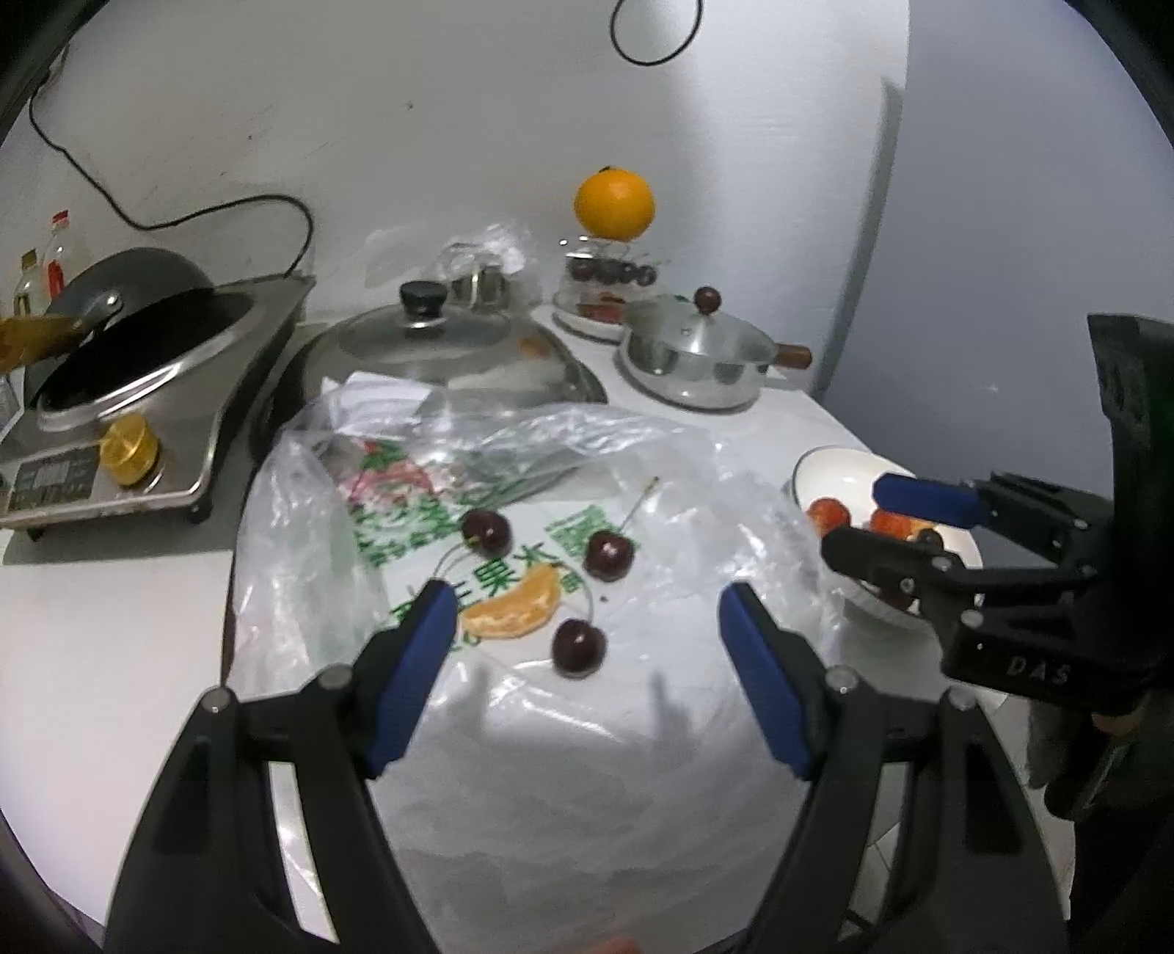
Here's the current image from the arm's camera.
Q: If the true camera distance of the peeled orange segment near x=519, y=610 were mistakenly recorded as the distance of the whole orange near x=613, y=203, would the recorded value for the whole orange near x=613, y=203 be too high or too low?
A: too low
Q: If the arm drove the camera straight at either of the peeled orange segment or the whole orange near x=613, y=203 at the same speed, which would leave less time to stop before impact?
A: the peeled orange segment
